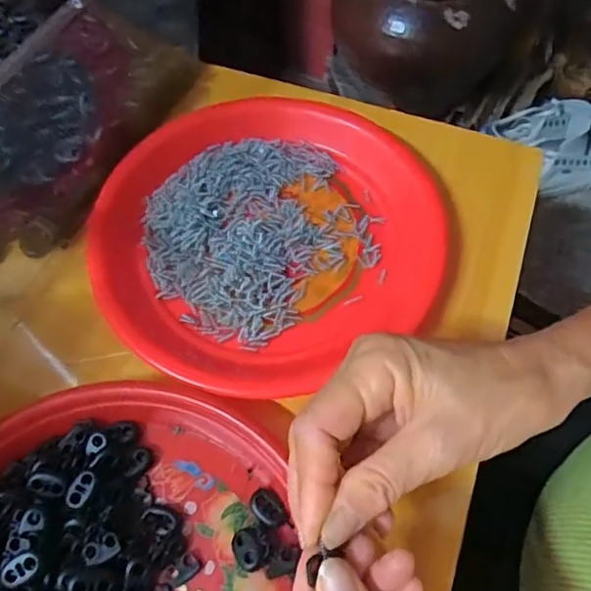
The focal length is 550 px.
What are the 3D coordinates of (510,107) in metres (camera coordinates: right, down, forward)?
(0.409, -0.359, 1.054)

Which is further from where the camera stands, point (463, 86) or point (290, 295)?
point (463, 86)

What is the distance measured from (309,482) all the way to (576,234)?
0.84 meters

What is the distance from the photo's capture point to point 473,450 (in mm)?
220

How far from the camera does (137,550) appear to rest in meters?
0.29

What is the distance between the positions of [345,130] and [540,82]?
0.74 m

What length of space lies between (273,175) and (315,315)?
0.12 meters

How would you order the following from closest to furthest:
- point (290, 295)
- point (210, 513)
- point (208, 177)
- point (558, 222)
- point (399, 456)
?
point (399, 456)
point (210, 513)
point (290, 295)
point (208, 177)
point (558, 222)

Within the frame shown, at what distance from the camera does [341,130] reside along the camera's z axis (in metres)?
0.41

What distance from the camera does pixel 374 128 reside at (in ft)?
1.36

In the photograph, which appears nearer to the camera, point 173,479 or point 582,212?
point 173,479

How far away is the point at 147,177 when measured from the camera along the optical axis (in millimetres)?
395

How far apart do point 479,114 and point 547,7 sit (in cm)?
17.9

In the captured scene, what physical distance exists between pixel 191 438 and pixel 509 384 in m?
0.18

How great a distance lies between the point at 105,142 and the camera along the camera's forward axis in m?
0.39

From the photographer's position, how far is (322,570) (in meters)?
0.21

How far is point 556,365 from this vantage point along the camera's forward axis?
0.24m

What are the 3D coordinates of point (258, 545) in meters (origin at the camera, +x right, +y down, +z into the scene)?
(-0.019, 0.129, 0.285)

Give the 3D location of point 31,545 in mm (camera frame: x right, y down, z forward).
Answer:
(-131, 124, 274)

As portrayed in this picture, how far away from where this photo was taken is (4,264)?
15.18 inches

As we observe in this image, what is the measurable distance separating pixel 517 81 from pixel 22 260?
0.92 m

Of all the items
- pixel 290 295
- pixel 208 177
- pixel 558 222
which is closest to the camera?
pixel 290 295

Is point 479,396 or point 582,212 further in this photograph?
point 582,212
